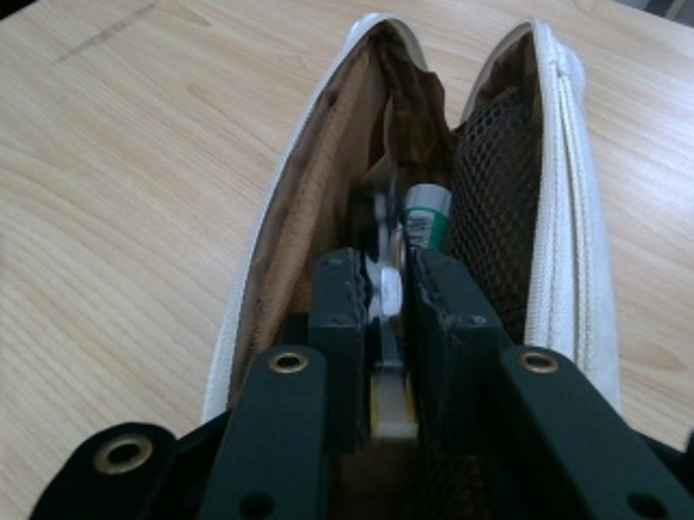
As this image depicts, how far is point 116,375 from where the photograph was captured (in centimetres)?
20.5

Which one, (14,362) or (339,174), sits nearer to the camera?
(339,174)

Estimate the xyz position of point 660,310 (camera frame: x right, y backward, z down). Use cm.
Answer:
(14.5, -21.7, 2.4)

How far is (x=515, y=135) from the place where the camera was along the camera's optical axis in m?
0.159

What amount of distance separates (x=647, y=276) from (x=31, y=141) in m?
0.344

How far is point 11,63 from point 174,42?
0.355 feet

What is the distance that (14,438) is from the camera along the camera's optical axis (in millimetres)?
193

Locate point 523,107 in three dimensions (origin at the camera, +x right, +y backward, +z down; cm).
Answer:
(6.2, -16.5, -5.4)

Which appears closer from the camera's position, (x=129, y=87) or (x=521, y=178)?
(x=521, y=178)

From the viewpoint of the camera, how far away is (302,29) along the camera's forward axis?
327 mm

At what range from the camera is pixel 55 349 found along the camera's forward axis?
0.694 feet

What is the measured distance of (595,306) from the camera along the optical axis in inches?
3.97

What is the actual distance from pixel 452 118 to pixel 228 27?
6.80 inches

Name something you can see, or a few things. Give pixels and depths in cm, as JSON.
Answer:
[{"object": "green-and-white tube", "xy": [423, 217], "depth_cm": 21.0}]

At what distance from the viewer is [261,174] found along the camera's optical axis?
0.261m

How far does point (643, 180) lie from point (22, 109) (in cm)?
36.8

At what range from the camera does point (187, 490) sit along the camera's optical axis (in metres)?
0.060

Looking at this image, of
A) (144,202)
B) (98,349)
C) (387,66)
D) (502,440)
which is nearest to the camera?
(502,440)
